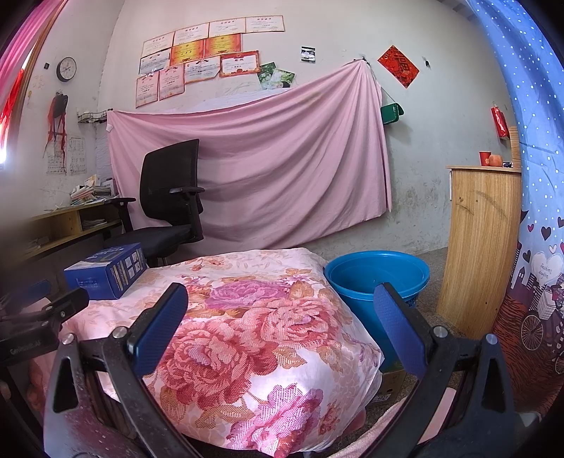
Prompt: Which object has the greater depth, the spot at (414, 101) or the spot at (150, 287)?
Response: the spot at (414, 101)

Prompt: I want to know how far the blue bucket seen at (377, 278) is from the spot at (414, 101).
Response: approximately 1.572 metres

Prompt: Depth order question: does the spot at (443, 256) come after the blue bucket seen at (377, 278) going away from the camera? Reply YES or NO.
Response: YES

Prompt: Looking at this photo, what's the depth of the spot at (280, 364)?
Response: approximately 0.177 metres

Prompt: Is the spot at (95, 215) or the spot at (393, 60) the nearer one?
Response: the spot at (95, 215)

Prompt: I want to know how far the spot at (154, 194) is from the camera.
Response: approximately 1.154 metres

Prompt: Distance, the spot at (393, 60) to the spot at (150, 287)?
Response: approximately 2.093 metres

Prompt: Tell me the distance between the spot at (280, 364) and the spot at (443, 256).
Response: approximately 1.821 metres

